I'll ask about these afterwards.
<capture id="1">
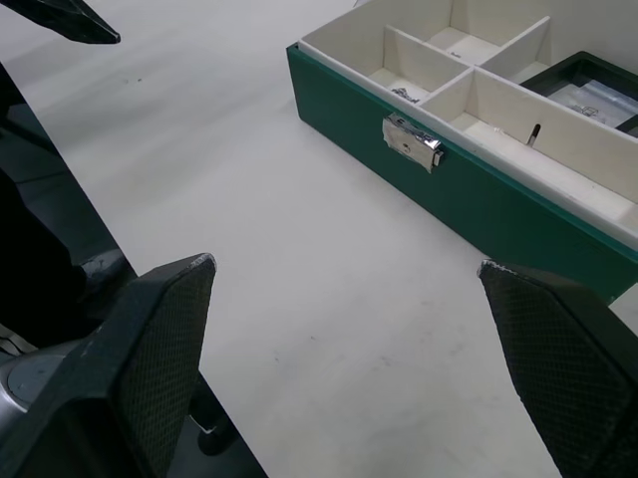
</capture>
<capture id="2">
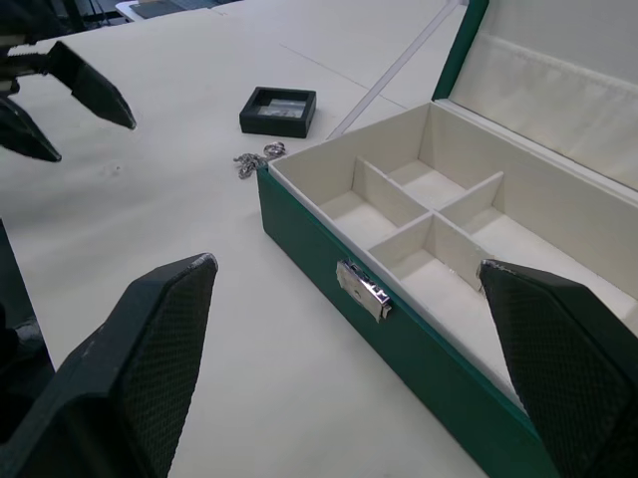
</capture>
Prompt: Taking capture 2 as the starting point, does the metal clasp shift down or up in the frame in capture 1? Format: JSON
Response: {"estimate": "up"}

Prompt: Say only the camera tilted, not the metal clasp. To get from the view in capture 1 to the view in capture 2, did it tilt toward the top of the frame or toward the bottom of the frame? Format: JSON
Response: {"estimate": "toward the top of the frame"}

